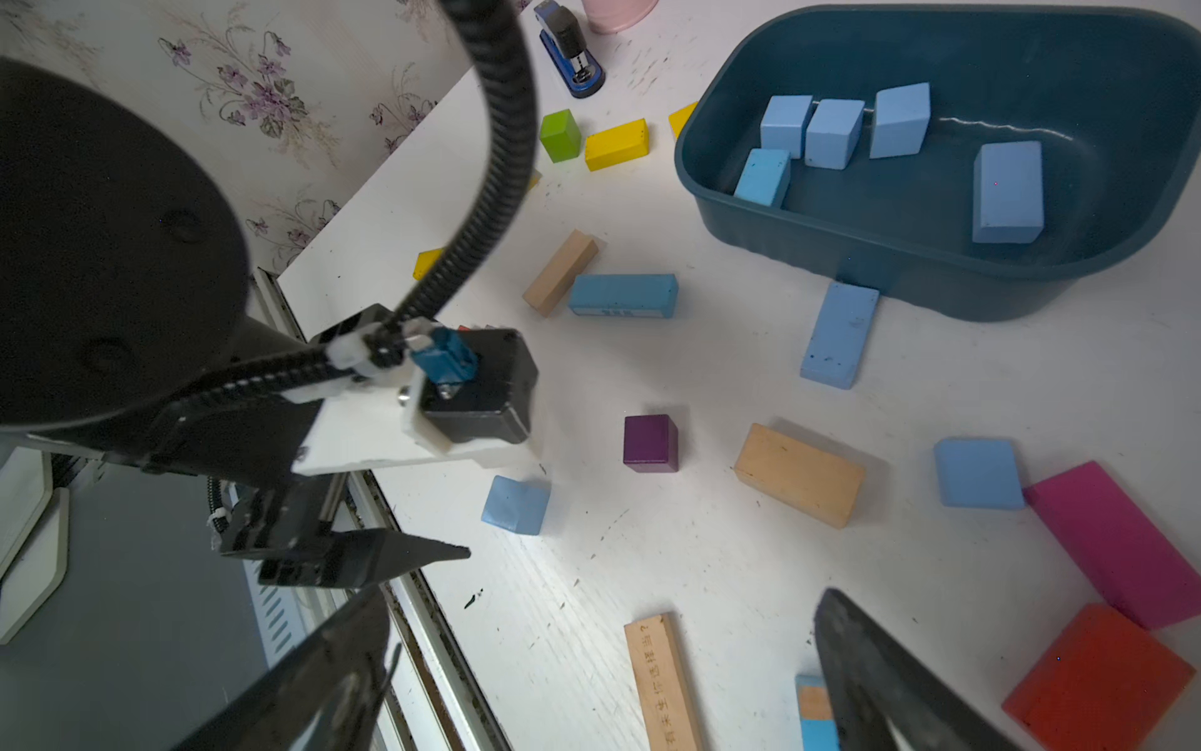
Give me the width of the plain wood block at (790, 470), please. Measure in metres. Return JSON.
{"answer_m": 0.032}
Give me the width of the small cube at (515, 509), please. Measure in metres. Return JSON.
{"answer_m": 0.040}
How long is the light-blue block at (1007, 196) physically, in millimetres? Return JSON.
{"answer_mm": 64}
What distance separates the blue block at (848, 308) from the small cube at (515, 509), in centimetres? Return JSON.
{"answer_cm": 24.6}
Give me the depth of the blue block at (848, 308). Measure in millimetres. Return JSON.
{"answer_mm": 265}
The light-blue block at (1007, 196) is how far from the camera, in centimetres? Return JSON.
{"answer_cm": 25.3}
